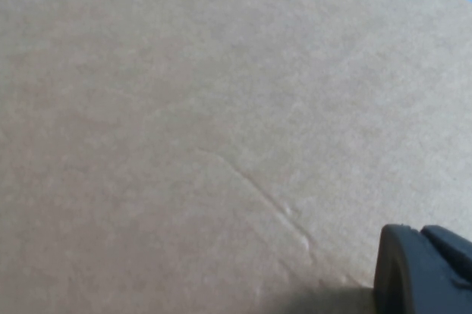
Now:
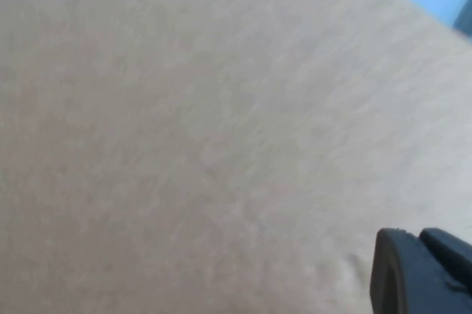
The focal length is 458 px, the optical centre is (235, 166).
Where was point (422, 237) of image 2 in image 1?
on the gripper
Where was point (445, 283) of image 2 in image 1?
on the gripper
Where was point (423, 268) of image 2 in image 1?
on the gripper
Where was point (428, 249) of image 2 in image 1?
on the gripper
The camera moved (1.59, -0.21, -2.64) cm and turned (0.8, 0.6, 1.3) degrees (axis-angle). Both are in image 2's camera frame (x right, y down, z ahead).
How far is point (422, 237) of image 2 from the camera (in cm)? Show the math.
Match in image 1: it moves with the camera, so can't triangulate
Estimated depth ≈ 10.7 cm
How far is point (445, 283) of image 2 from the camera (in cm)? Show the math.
Match in image 1: it moves with the camera, so can't triangulate
Estimated depth ≈ 8.4 cm
